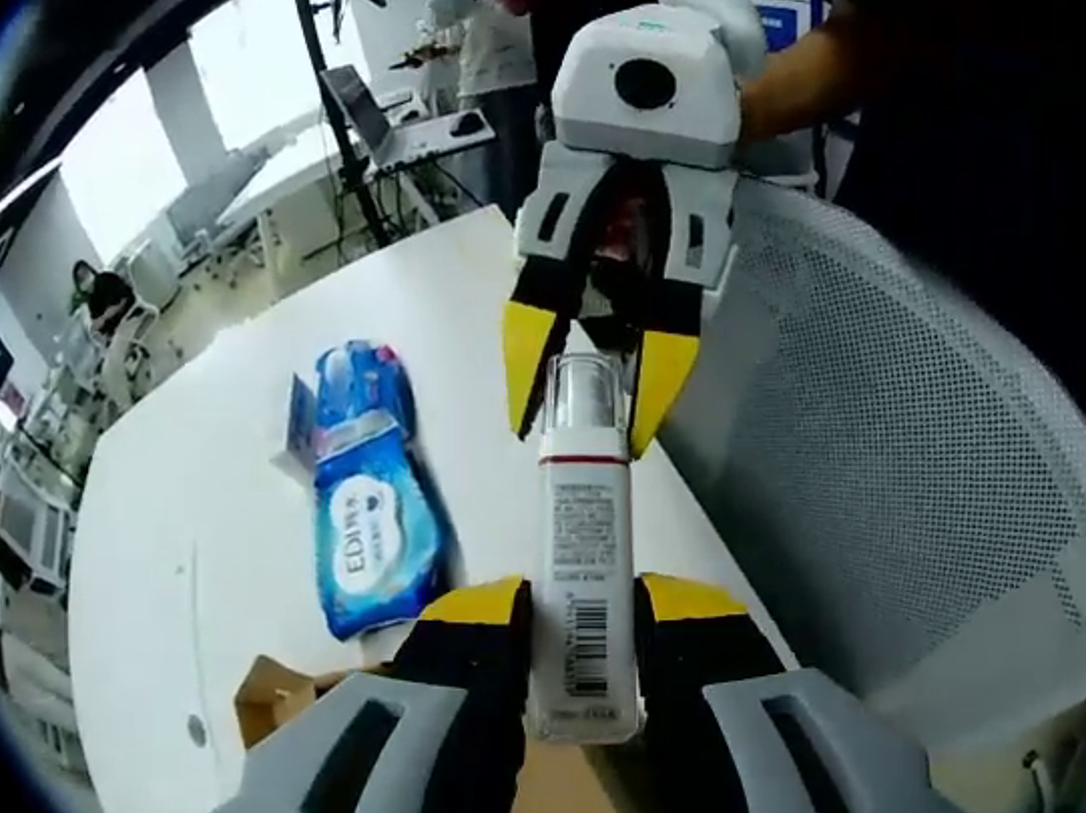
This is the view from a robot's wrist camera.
**How wide is the white tube at x=585, y=661 from the gripper's point of view in centimeters? Format: JSON**
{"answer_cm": 2.3}

**Is the white tube at x=585, y=661 nearer to the camera than the blue wipes pack, or the other way round? Format: JSON**
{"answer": "white tube"}

**Not the pixel distance, the real one: how far is the white tube at x=585, y=661 from the blue wipes pack at x=380, y=530 in centimeters? Format: JSON**
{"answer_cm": 27.3}

